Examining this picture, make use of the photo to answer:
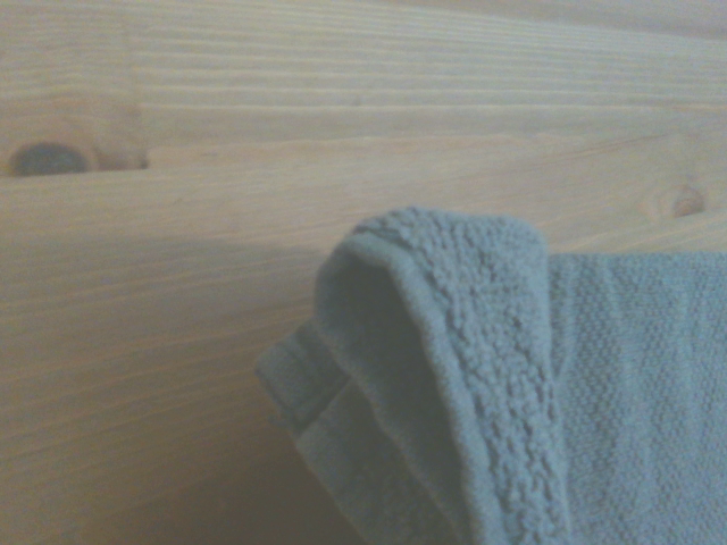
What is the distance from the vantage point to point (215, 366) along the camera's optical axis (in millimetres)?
209

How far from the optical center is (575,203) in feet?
1.065

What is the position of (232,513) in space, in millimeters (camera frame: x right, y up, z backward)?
(-38, -70, -206)

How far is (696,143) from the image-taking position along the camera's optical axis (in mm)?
399

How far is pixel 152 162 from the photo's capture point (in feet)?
0.673

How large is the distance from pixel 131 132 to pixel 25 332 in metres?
0.064

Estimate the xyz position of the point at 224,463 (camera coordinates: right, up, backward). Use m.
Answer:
(-0.041, -0.055, -0.207)

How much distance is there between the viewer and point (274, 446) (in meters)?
0.217

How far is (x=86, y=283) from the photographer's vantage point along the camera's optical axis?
7.50 inches

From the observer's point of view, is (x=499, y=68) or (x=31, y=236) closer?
(x=31, y=236)

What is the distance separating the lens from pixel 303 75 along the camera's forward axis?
0.791 ft

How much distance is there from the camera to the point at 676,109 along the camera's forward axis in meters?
0.390

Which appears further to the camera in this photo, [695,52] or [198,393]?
[695,52]

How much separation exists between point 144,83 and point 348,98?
0.247ft

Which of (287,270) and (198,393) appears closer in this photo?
(198,393)

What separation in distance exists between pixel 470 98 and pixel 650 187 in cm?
13.2

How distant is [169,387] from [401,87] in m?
0.145
